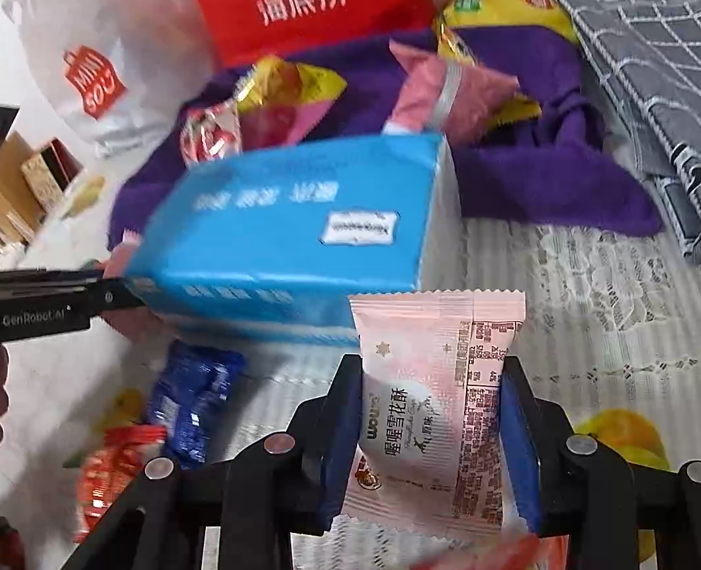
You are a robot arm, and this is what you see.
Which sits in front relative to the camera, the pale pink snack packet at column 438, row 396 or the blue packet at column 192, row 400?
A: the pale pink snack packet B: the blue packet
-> A
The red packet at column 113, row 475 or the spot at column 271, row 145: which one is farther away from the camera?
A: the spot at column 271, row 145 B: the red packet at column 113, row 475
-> A
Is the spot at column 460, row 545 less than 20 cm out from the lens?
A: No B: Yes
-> B
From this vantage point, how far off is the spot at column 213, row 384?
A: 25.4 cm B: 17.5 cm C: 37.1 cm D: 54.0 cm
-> B
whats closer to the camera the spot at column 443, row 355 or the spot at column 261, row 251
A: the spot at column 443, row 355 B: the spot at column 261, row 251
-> A
